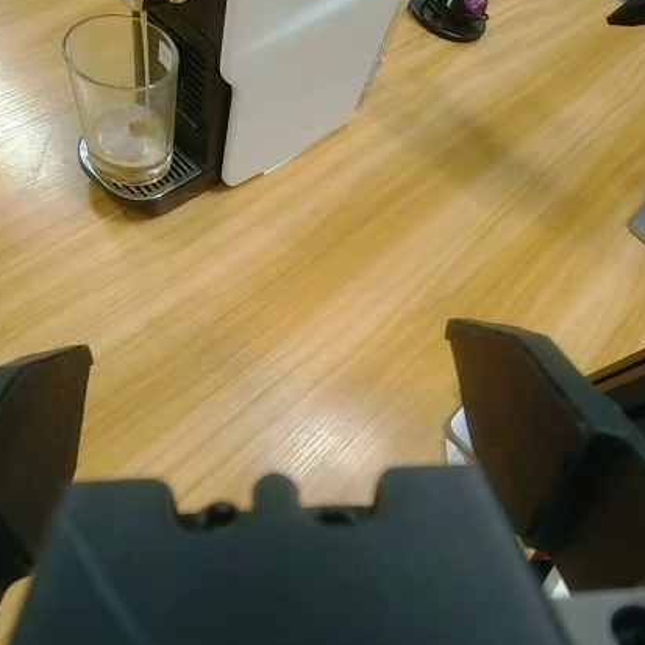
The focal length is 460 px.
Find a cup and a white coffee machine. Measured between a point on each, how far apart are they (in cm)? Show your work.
Cup: pixel (121, 58), depth ~ 32.6 cm
White coffee machine: pixel (280, 53), depth ~ 31.9 cm
Gap across the image ~ 11.2 cm
Depth gap = 32.6 - 31.9 = 0.7 cm
Straight-line distance = sqrt(gap across the image**2 + depth gap**2) = sqrt(11.2**2 + 0.7**2) = 11.2 cm
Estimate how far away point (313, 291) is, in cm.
38.9
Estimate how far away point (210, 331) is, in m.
0.35
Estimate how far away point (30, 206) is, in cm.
36.3
